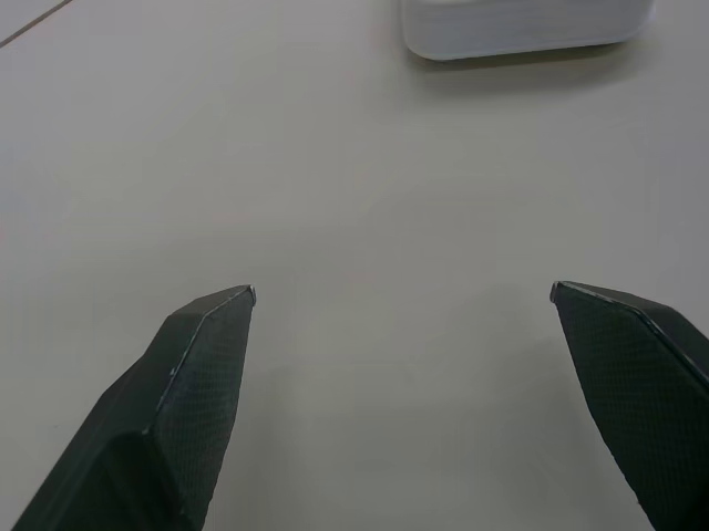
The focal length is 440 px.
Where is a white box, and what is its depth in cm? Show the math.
Location: (526, 27)
Opposite edges: (402, 30), (638, 30)
Size in the image = 638 - 402 = 236 px
Real size: about 7.7 cm
Distance from the camera = focal length * real size / size in the image = 440 * 7.7 / 236 = 14.4 cm
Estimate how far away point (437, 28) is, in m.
0.143
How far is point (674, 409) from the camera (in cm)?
6.3
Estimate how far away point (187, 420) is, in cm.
6.4
